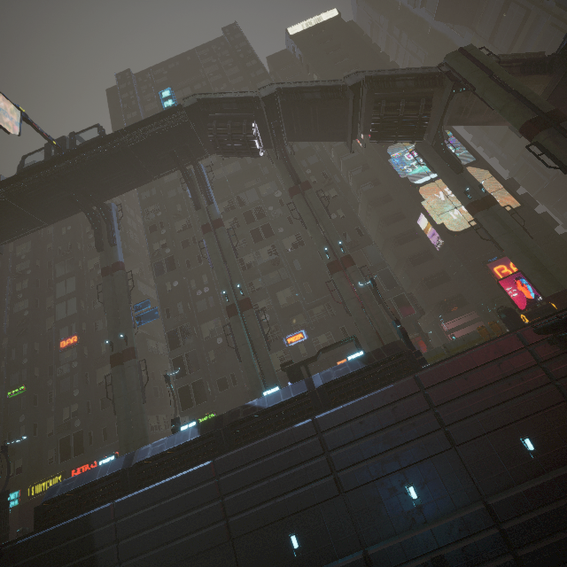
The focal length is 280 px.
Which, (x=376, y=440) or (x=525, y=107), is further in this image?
(x=525, y=107)

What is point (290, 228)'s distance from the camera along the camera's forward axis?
33938mm

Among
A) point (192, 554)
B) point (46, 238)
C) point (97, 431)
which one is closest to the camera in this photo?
point (192, 554)

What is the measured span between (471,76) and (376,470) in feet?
82.2

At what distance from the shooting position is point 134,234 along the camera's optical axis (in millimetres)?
48469

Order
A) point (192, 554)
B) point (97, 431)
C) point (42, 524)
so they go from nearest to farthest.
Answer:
point (192, 554) → point (42, 524) → point (97, 431)

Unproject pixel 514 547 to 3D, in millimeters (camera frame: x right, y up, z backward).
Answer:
(9966, -11420, -12242)

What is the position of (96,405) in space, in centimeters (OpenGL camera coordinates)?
(-1967, -1279, -2977)

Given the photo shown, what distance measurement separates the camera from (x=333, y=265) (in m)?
23.5

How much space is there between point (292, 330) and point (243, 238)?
13774 millimetres

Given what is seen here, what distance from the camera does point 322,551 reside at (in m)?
13.4

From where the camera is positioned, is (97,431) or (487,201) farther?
(97,431)

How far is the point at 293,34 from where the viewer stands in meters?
46.9

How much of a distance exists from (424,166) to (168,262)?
1248 inches

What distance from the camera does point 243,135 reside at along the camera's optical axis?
979 inches

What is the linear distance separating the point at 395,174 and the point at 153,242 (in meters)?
30.1

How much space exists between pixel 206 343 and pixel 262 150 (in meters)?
20.4

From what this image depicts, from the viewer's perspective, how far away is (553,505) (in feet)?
41.3

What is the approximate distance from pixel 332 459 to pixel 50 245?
45.8 m

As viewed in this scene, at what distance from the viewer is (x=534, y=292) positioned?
25641 millimetres

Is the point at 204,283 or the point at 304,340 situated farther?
the point at 204,283

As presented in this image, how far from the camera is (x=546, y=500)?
41.4 feet

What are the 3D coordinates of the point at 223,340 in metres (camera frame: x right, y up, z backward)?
(-6.31, -6.03, -29.94)
